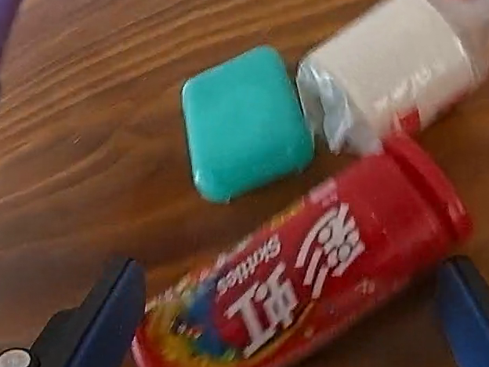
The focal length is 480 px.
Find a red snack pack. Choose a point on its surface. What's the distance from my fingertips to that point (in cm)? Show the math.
Where the fingertips would meet: at (293, 270), depth ≈ 12.9 cm
Red snack pack: at (348, 246), depth ≈ 11.0 cm
Ahead = object depth - fingertip depth = 11.0 - 12.9 = -1.9 cm
Right of the fingertips ≈ 1.3 cm
Down from the fingertips ≈ -1.1 cm
Distance = √(ahead² + right² + down²) = √((-1.9)² + 1.3² + (-1.1)²) = 2.6 cm
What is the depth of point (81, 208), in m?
0.181
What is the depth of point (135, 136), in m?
0.192
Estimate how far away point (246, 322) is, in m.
0.107
